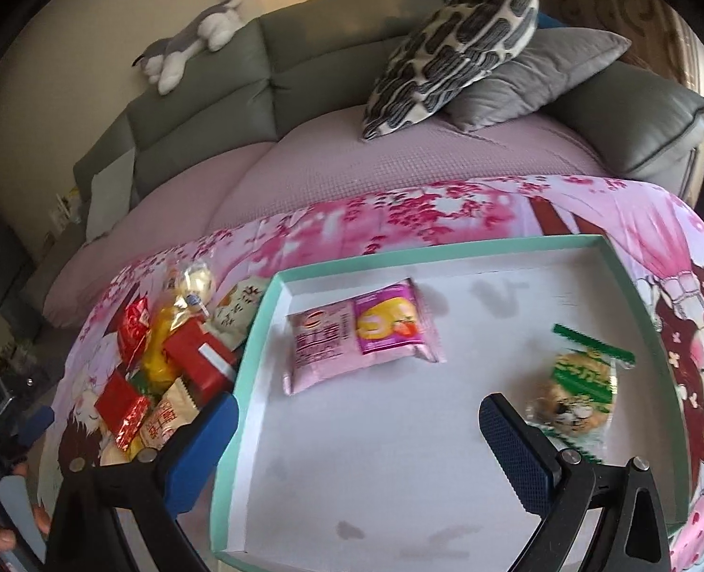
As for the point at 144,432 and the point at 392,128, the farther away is the point at 392,128.
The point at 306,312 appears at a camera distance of 20.3cm.
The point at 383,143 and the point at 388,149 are 2.6cm apart.
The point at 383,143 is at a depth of 42.9cm.
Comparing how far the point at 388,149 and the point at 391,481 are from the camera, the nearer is the point at 391,481.
